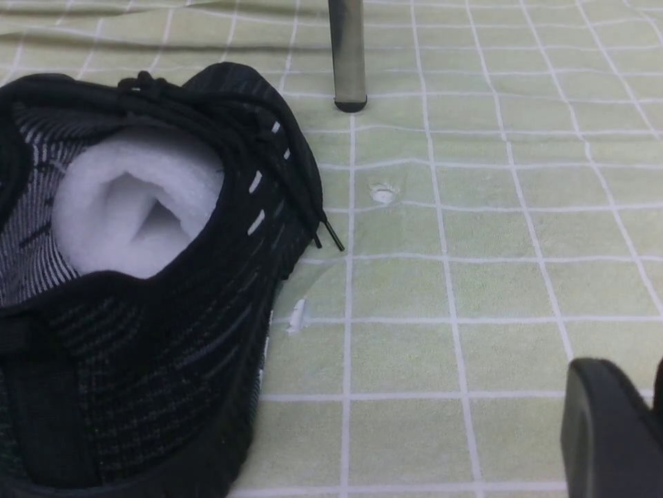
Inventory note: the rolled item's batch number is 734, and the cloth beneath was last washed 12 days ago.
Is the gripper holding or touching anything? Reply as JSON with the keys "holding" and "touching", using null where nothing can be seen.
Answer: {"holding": null, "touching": null}
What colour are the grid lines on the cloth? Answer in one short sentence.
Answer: The grid lines are white.
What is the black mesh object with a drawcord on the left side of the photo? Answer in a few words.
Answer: A drawstring mesh bag
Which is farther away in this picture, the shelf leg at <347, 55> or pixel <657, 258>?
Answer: The shelf leg at <347, 55>.
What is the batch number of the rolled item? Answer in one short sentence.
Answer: The rolled item's batch number is 734.
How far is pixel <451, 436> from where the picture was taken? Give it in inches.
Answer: Approx. 10.1 inches.
